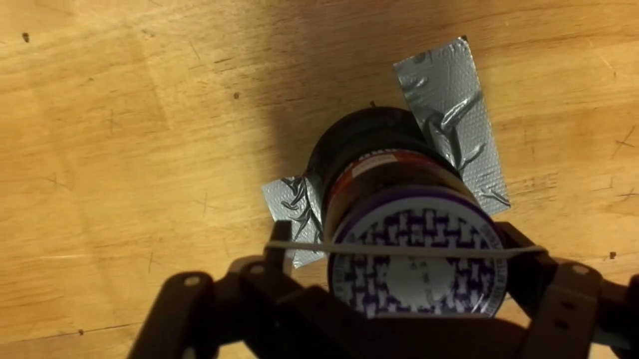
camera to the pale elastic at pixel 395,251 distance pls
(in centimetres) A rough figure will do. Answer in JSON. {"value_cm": 13}
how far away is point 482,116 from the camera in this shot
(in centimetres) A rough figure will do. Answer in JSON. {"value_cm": 24}
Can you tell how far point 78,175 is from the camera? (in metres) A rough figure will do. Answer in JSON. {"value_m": 0.27}
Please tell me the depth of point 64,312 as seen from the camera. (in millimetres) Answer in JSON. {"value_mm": 299}
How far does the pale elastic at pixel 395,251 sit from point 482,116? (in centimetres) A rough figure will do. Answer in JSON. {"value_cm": 16}
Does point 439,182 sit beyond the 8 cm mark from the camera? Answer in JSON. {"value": true}
